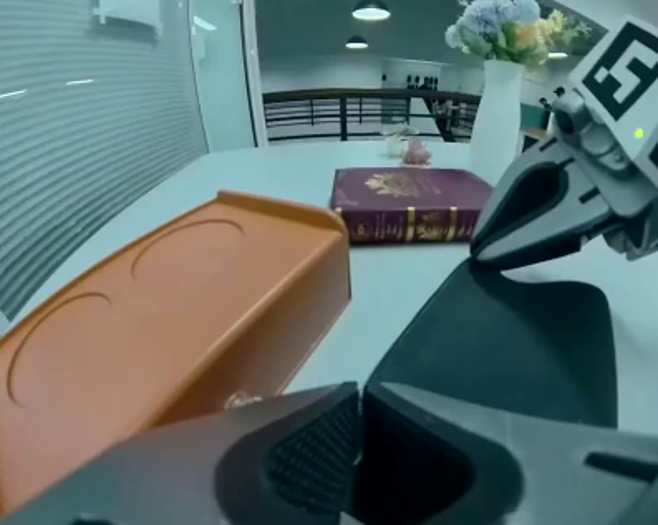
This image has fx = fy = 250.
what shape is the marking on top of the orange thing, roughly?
curved arcs

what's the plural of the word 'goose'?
geese

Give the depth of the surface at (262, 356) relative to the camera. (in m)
Estimated at 0.12 metres.

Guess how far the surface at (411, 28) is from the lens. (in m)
Roughly 3.42 metres.

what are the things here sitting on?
a pale, smooth tabletop

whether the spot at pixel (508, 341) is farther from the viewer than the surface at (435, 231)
No.

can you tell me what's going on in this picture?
two grippers are over a pale table, with a dark flat piece between them, an orange box-like object on the left, and a maroon book and a vase of flowers further back.

